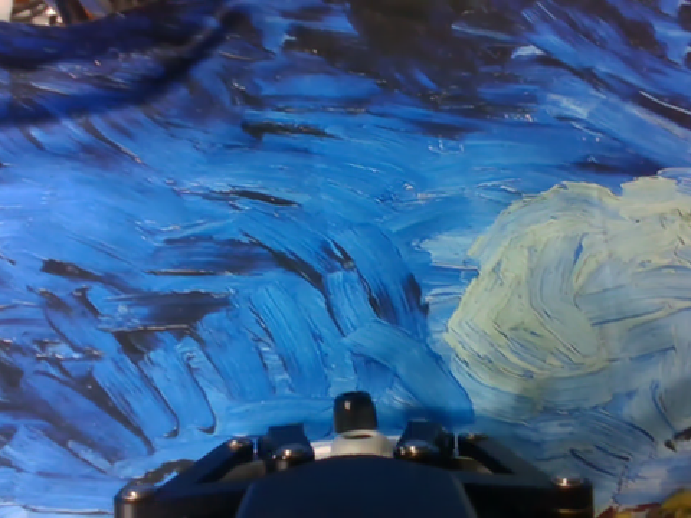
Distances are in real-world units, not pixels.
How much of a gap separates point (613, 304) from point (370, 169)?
184mm

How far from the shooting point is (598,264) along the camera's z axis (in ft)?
1.41

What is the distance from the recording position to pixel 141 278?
42.5cm

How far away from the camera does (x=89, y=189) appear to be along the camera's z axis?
1.398 feet

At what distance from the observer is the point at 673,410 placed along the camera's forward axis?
42.5 centimetres

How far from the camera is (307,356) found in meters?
0.42

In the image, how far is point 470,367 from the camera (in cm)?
42.4

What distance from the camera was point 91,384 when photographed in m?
0.42

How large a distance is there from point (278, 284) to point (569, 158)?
21.1cm

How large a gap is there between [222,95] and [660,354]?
0.34m

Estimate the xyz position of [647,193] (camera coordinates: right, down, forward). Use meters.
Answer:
(0.202, -0.044, 0.432)

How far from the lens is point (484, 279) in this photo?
428 mm

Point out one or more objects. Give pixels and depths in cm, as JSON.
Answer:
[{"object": "pale swirl", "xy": [608, 311], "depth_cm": 42.7}]

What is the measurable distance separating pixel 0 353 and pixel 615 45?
17.75 inches

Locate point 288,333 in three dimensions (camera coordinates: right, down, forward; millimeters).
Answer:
(-37, 48, 425)
